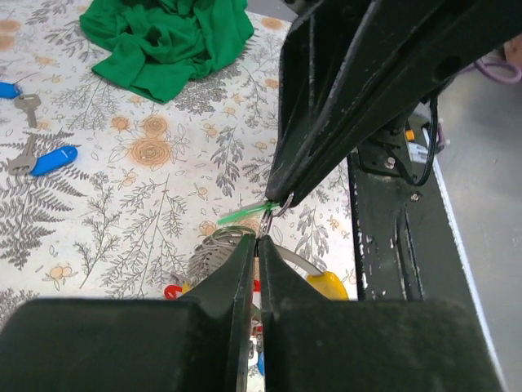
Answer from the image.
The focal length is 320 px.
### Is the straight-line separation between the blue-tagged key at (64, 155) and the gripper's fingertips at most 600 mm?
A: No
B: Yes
B

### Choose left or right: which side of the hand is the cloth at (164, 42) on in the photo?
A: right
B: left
B

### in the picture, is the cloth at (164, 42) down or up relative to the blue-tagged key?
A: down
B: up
B

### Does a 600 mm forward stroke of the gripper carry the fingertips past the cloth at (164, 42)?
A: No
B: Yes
B

